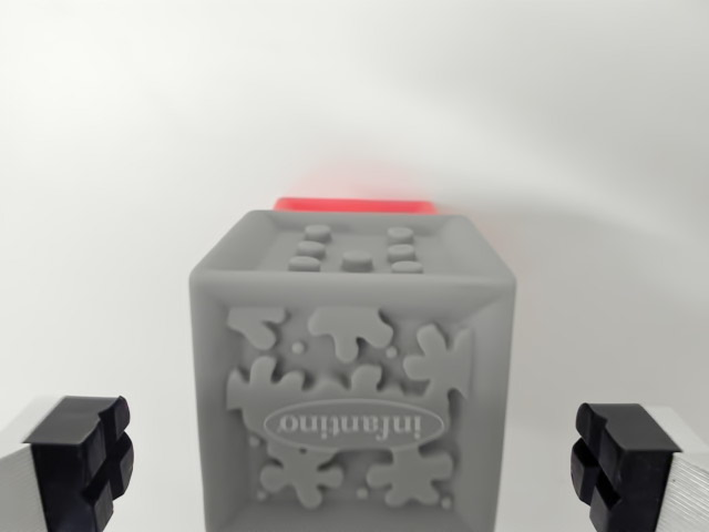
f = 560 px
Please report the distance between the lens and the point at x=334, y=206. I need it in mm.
approx. 191 millimetres

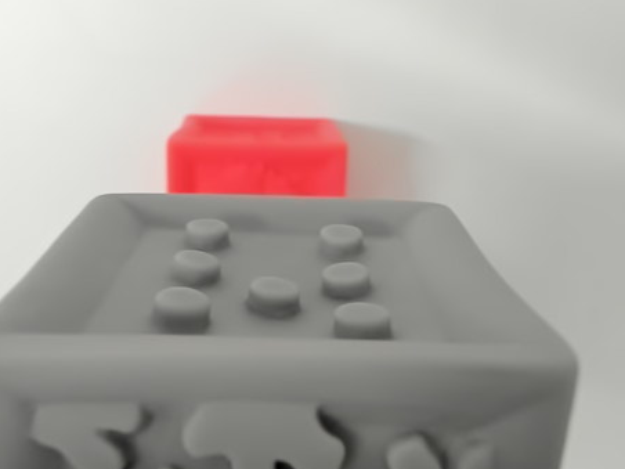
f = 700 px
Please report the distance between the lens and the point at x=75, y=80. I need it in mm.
approx. 247 millimetres

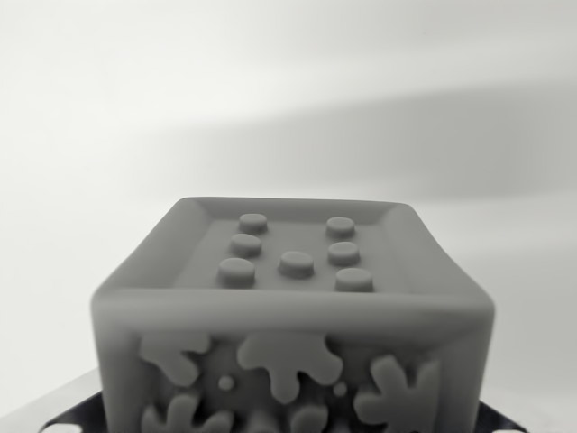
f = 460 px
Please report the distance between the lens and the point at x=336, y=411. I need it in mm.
approx. 75 millimetres

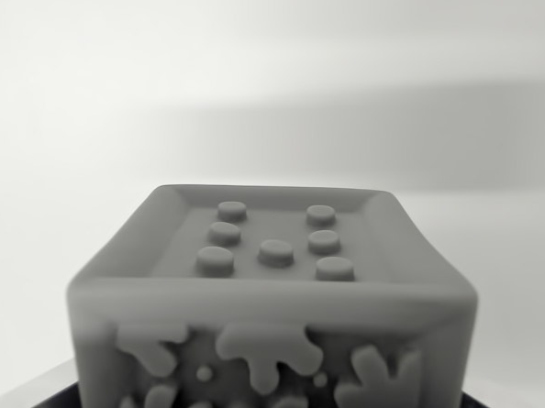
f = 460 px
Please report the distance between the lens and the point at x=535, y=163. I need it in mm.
approx. 272 millimetres

